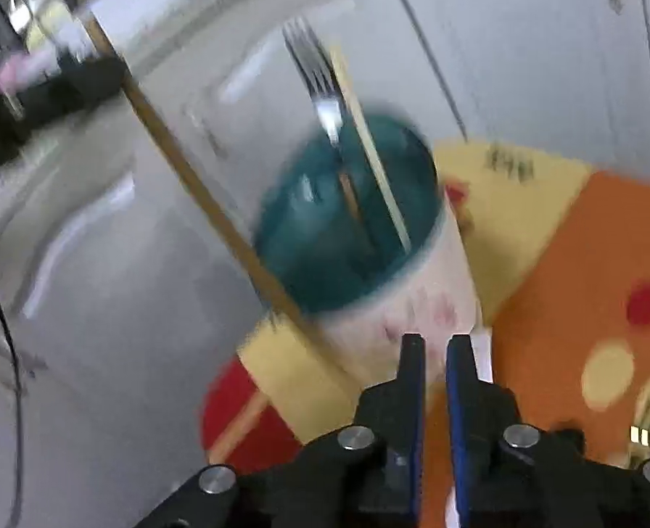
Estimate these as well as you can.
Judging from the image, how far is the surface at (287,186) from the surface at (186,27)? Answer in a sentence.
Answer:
They're about 16.5 inches apart.
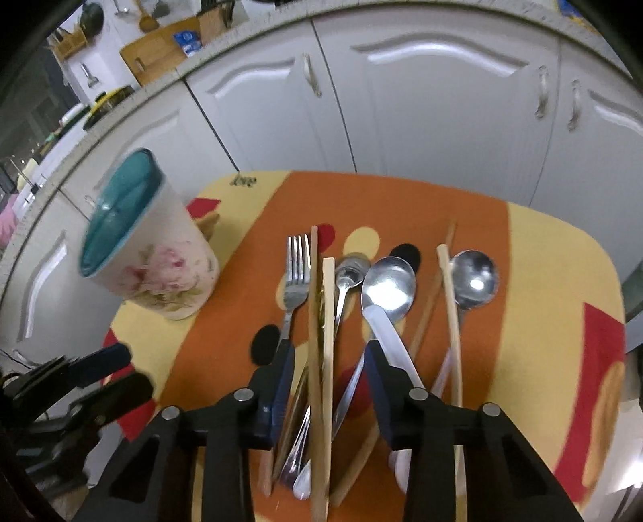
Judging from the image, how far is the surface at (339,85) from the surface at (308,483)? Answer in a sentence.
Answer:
They're about 23.7 inches apart.
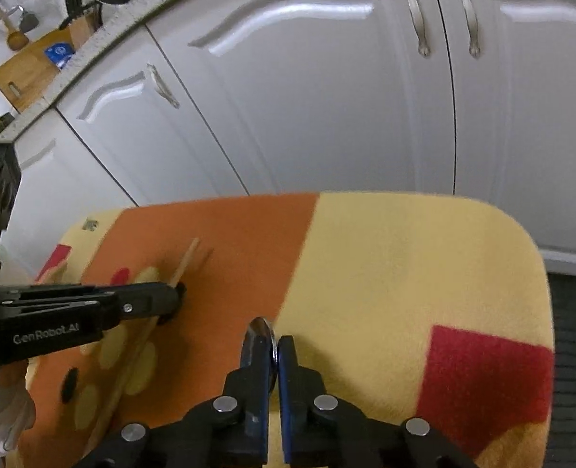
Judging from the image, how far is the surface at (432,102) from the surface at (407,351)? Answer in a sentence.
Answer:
They're about 15.1 inches apart.
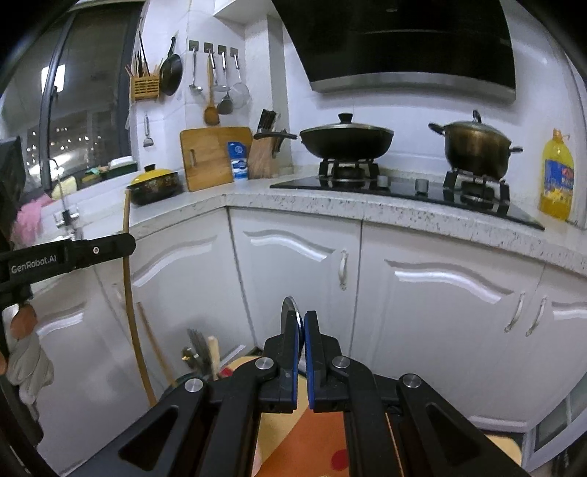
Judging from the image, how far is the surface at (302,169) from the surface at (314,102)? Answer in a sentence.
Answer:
They're about 14.7 inches apart.
